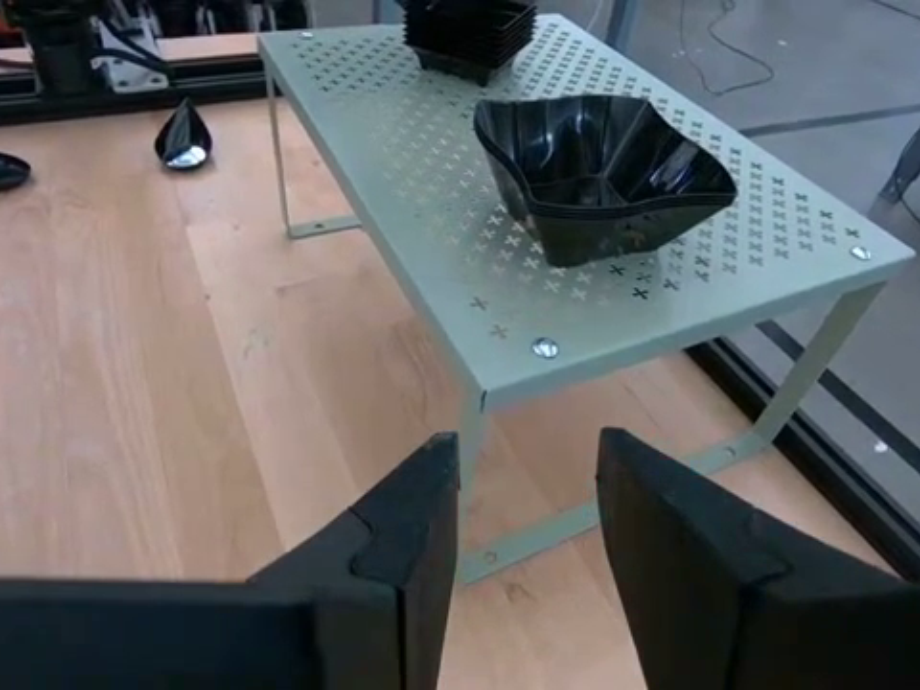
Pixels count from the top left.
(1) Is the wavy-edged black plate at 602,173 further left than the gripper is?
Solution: no
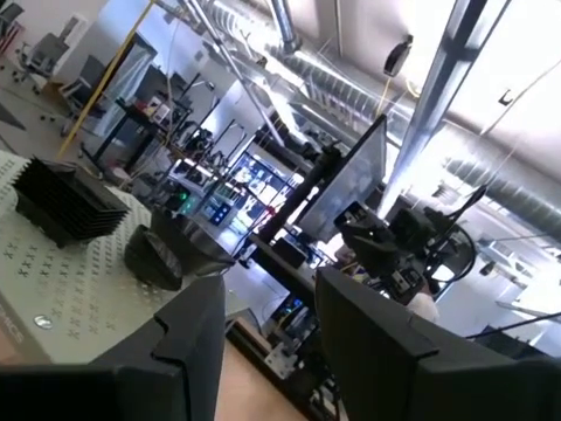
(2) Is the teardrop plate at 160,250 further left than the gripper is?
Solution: yes
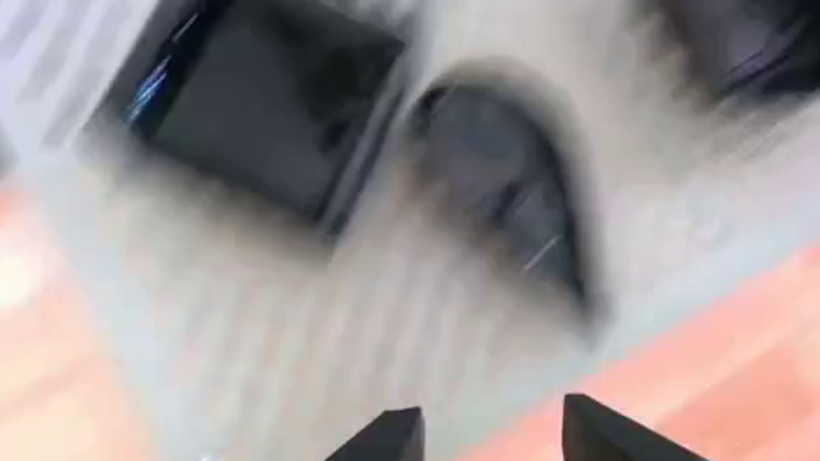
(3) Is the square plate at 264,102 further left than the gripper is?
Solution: yes
